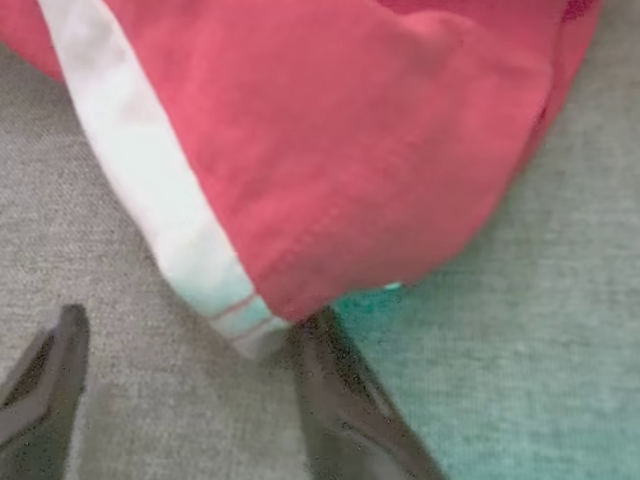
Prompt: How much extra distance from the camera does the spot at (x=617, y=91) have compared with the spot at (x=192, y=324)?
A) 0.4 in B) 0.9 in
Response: B) 0.9 in

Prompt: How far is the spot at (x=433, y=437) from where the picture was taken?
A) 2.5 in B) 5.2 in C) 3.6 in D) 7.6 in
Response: C) 3.6 in

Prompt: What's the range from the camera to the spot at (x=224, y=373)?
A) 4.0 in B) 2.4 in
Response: A) 4.0 in

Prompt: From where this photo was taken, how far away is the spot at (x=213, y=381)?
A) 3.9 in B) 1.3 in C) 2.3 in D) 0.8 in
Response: A) 3.9 in

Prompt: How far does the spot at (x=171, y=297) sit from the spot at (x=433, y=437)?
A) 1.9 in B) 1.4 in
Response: A) 1.9 in

